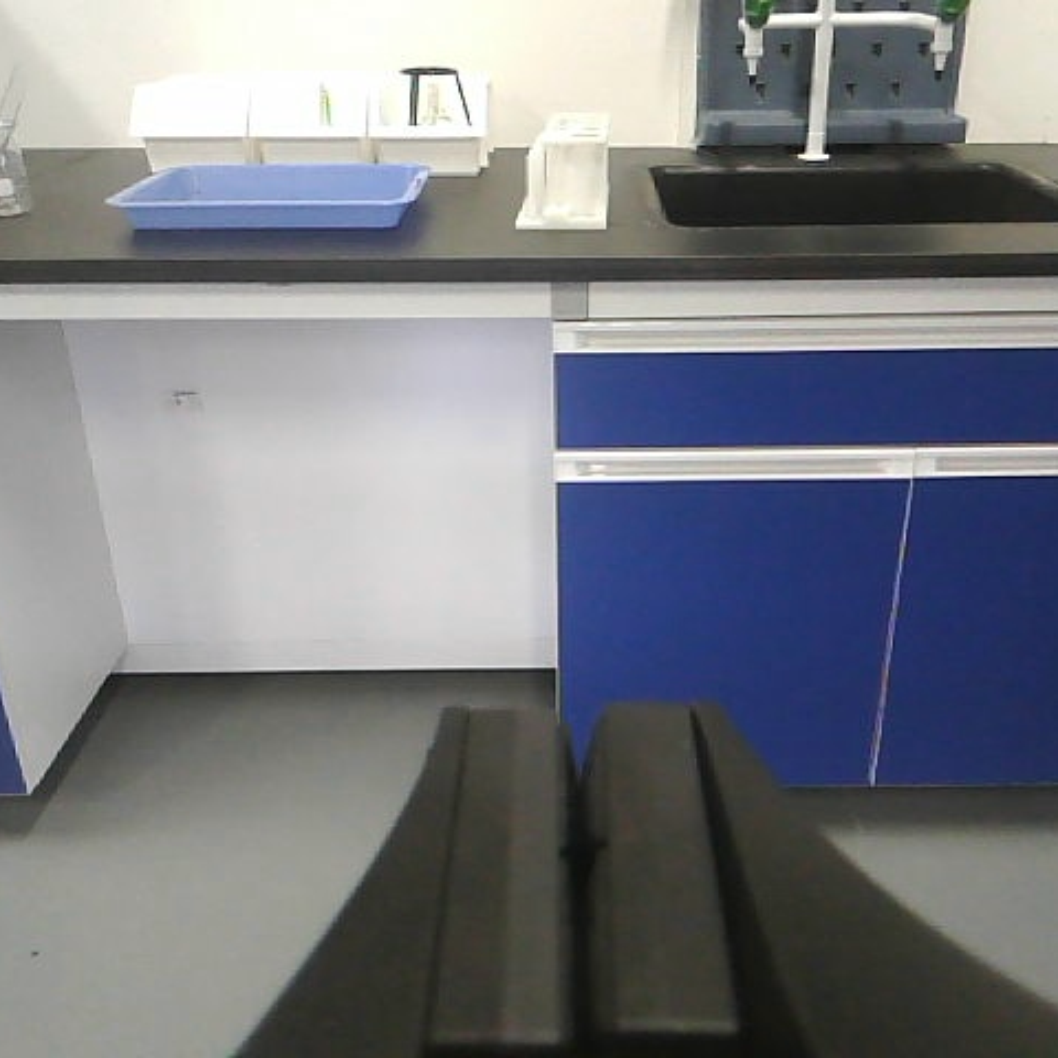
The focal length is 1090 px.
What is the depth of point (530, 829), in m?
0.092
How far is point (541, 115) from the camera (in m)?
1.715
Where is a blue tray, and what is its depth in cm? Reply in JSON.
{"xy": [153, 208], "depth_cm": 116.1}
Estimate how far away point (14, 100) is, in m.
1.723
